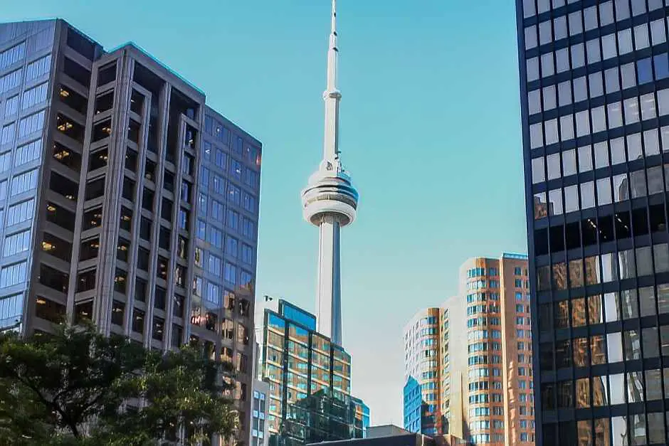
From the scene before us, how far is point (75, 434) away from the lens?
52281mm

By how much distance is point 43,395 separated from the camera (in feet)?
181

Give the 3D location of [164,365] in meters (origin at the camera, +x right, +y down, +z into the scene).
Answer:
(-9.88, 8.25, 57.41)

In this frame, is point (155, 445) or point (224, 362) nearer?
point (155, 445)

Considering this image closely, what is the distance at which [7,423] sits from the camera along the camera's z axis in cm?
4891

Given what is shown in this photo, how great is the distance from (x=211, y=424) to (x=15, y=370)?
10.8 m

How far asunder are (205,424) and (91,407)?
682 centimetres

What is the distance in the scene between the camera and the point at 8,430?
48.6 metres

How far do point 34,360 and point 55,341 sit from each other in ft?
9.36

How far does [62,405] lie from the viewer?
54.8 meters

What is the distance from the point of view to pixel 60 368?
175 ft

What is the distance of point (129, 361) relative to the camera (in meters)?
56.7

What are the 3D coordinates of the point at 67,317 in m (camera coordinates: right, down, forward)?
(-15.49, 5.50, 57.56)

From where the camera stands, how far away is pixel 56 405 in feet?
175

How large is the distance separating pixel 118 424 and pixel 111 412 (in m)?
1.24

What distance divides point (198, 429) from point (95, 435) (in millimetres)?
5593

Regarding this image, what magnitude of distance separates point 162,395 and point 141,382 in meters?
1.40

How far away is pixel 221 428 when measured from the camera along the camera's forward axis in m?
54.7

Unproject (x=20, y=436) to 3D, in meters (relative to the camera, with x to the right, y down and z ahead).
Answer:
(-15.49, 10.55, 48.94)

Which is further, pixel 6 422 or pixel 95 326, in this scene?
pixel 95 326

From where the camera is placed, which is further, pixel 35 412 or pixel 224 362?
pixel 224 362
